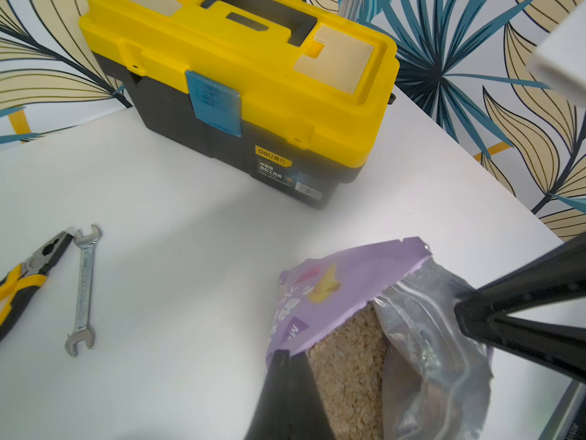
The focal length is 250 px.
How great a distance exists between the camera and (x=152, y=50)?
26.5 centimetres

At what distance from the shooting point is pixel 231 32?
26.3 cm

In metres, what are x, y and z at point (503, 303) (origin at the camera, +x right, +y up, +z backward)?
(0.096, -0.036, -0.115)

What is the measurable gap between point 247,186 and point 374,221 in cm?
21.3

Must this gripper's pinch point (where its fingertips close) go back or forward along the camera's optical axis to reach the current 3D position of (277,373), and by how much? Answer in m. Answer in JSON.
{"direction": "back", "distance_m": 0.017}

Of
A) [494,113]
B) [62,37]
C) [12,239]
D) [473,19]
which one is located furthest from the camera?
[494,113]

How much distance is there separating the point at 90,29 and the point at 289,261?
348 millimetres

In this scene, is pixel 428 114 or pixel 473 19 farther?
pixel 428 114

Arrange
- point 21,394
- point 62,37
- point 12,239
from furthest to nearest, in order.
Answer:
point 62,37
point 12,239
point 21,394

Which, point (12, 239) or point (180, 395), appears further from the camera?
point (12, 239)

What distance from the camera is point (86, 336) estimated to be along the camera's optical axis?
27.6cm

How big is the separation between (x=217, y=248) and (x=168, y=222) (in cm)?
8.1

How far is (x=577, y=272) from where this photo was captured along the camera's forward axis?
0.309 feet

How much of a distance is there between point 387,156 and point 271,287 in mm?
316

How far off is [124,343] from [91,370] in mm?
38

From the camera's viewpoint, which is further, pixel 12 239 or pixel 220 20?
pixel 12 239

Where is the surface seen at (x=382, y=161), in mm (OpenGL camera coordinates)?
(167, 103, -462)

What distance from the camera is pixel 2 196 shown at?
1.094 feet

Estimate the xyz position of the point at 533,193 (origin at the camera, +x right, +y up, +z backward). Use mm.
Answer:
(472, 48, -492)

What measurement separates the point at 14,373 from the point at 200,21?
0.41 metres

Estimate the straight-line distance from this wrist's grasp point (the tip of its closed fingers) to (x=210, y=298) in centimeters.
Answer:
25.0

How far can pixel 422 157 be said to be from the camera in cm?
48.0

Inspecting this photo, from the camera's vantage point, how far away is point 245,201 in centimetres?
38.4

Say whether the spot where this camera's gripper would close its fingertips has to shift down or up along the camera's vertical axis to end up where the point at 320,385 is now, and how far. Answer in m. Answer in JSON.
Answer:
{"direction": "down", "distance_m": 0.117}

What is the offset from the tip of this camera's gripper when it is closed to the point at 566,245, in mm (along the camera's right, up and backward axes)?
(120, 40, -13)

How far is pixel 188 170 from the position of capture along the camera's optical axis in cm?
39.3

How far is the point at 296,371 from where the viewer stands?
0.260 ft
